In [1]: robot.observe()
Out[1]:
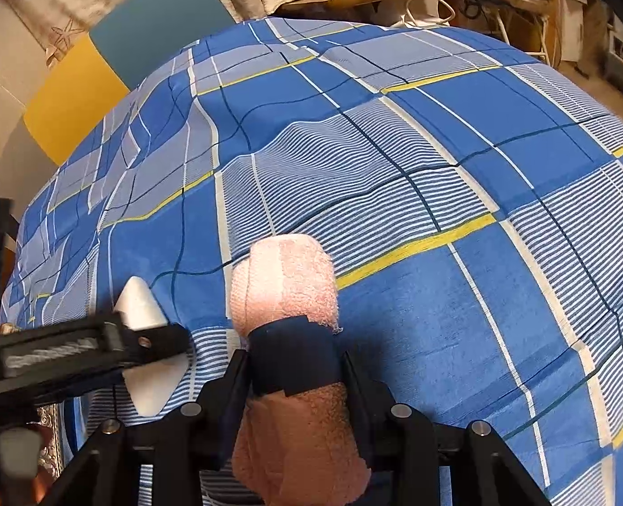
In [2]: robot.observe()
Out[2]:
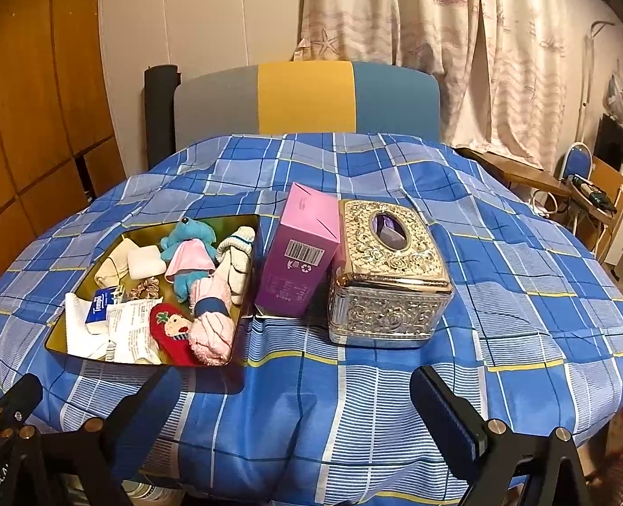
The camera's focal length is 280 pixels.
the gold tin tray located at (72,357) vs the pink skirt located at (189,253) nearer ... The gold tin tray.
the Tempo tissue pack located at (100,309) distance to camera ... 292 millimetres.
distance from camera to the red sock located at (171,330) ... 261 millimetres.
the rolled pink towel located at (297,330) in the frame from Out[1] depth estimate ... 105 millimetres.
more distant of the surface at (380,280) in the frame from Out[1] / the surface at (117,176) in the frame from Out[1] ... The surface at (117,176) in the frame from Out[1].
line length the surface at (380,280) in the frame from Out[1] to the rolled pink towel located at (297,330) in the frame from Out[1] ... 58 millimetres.
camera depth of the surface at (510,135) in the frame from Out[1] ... 159 millimetres.
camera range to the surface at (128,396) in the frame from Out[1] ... 158 millimetres.
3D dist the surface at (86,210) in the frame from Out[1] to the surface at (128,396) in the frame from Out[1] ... 463 millimetres.
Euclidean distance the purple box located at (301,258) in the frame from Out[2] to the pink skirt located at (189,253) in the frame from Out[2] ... 191 millimetres.
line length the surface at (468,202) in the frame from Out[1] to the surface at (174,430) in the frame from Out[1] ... 177 millimetres.
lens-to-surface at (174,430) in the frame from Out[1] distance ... 58 millimetres.
